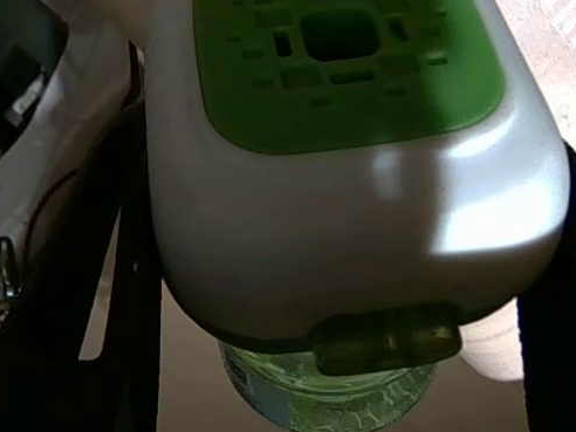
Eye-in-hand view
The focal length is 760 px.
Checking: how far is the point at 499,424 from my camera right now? 60.7in
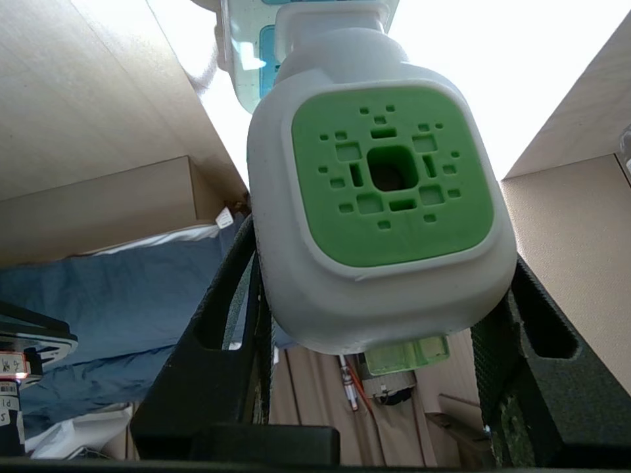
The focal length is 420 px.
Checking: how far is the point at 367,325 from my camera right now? 3.1in
